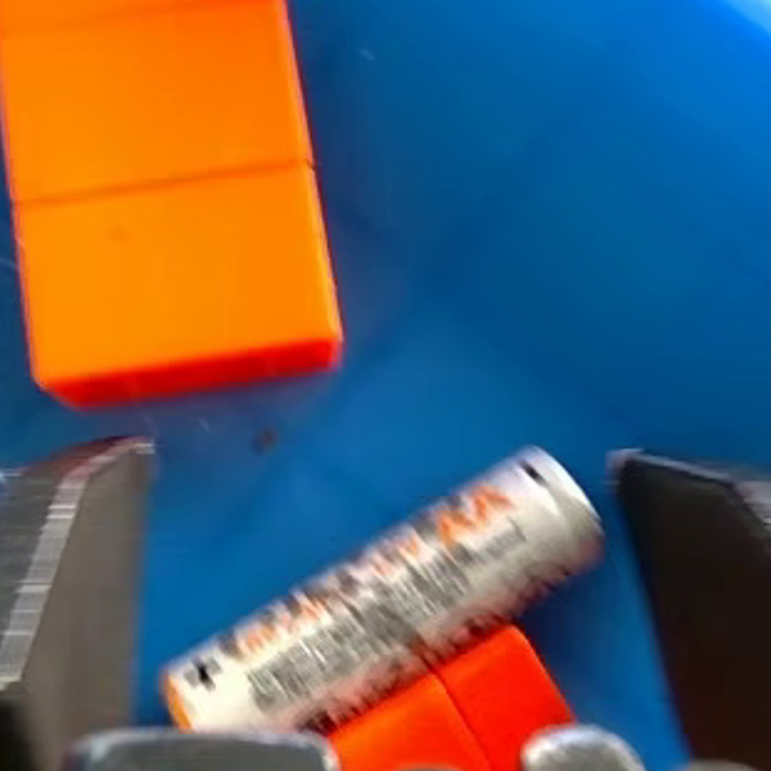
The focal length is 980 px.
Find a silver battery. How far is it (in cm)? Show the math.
Position in the image: (457, 568)
Edge pixels: (353, 561), (421, 674)
Size in pixels = √((421 − 353)² + (674 − 561)²) = 132 px
Real size ≈ 1.5 cm
Distance from the camera = focal length × real size / size in pixels = 980 × 1.5 / 132 = 11.1 cm
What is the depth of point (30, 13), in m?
0.11
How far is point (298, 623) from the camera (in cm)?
11.4
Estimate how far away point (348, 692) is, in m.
0.11
